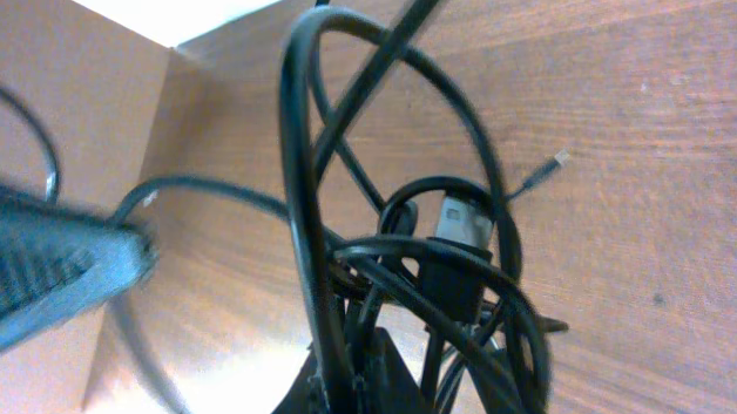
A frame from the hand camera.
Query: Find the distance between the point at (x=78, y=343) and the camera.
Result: Approximately 0.767 m.
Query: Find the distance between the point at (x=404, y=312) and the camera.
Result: Approximately 0.344 m.
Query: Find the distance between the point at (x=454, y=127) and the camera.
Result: Approximately 0.348 m.
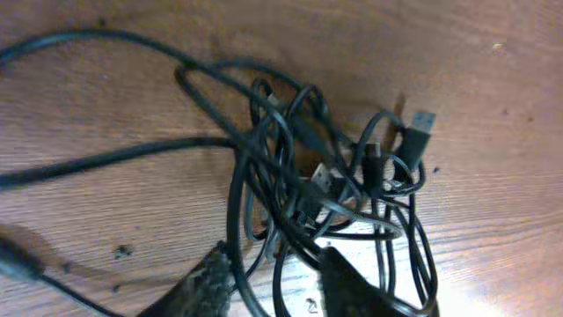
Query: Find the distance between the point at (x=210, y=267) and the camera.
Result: Approximately 0.075 m.
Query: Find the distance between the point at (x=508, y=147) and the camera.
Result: Approximately 0.239 m.
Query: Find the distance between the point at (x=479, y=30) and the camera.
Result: Approximately 0.193 m.
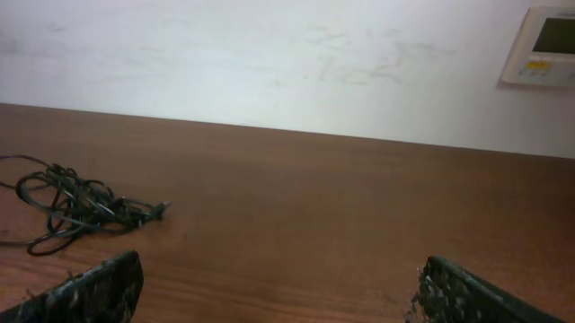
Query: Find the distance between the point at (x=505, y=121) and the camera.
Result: Approximately 0.574 m.
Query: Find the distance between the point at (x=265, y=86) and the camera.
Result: Approximately 0.595 m.
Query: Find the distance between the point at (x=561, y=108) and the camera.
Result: Approximately 0.549 m.
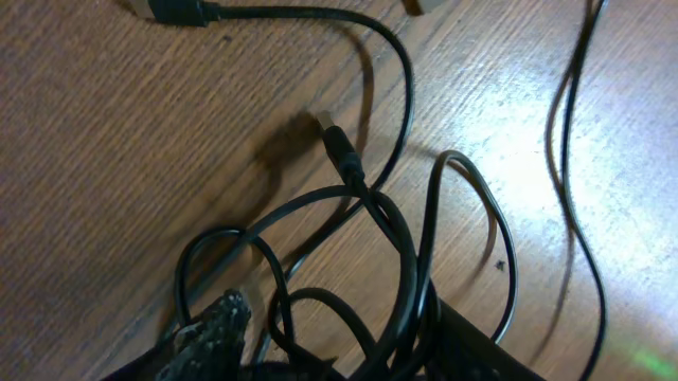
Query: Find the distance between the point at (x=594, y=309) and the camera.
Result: Approximately 0.193 m.
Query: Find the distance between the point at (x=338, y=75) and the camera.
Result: Approximately 0.132 m.
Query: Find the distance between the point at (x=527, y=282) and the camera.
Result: Approximately 0.176 m.
